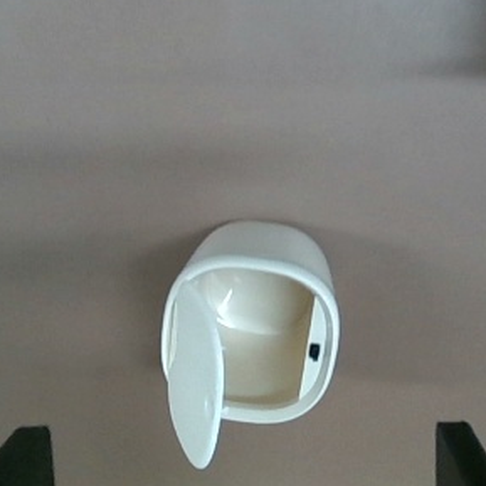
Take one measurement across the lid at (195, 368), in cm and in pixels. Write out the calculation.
Physical span: about 12.3 cm
Edges: (195, 290), (195, 466)
Span in the image = 466 - 290 = 176 px
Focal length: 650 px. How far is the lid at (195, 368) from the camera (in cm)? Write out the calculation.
Depth = focal length * physical span / span in the image = 650 * 12.3 / 176 = 45.4 cm
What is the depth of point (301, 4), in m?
0.550
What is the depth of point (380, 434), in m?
0.642
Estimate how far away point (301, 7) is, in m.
0.550
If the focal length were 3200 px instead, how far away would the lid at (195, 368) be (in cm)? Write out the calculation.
Depth = focal length * physical span / span in the image = 3200 * 12.3 / 176 = 223.6 cm
